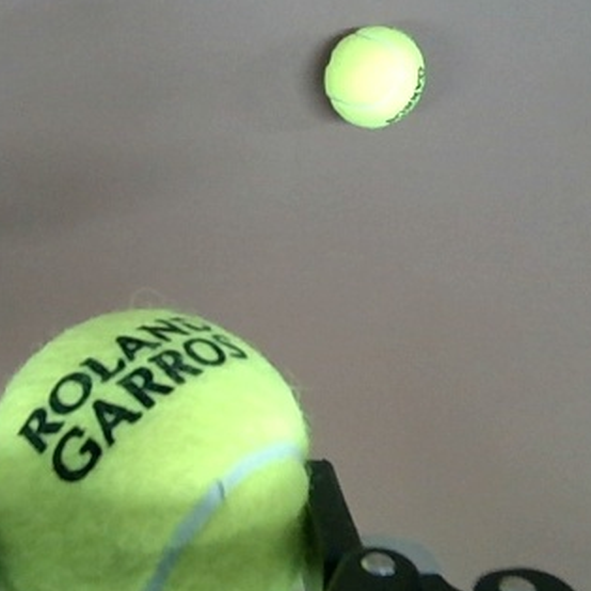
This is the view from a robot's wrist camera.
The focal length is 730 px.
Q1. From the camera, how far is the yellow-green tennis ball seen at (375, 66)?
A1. It's roughly 18.6 in from the lens.

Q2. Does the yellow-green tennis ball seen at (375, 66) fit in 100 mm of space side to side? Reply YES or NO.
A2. YES.

